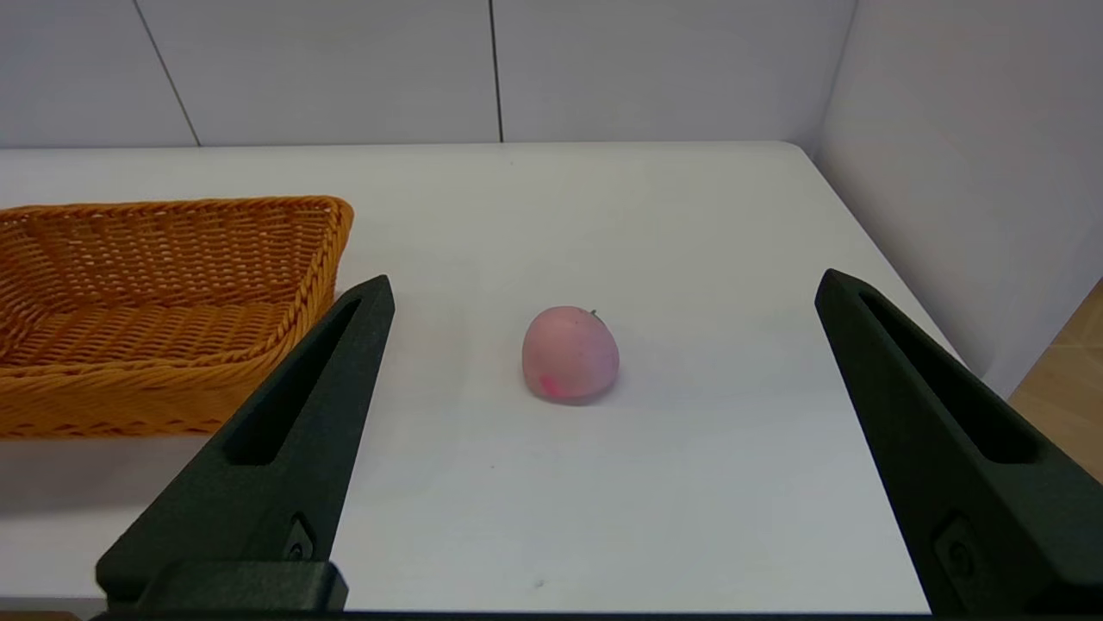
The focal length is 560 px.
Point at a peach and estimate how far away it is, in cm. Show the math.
Location: (570, 353)
Opposite edges: (570, 306), (570, 404)
Size in pixels = 404 - 306 = 98 px
Real size: about 6.3 cm
Distance = focal length * real size / size in pixels = 560 * 6.3 / 98 = 36.0 cm
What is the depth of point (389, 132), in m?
0.687
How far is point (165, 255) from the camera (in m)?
0.409
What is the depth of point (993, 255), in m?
0.386
